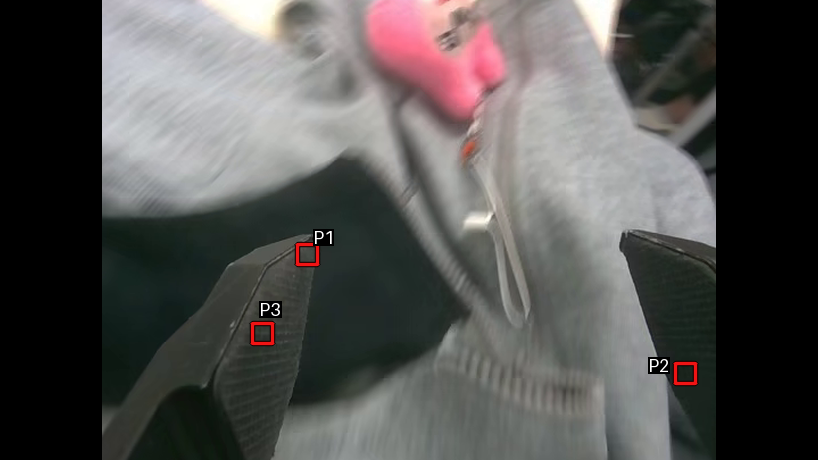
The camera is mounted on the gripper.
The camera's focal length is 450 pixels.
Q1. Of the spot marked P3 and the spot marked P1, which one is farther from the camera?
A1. spot marked P1

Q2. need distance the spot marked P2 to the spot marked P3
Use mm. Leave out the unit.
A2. 74

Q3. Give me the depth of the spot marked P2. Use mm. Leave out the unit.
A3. 79

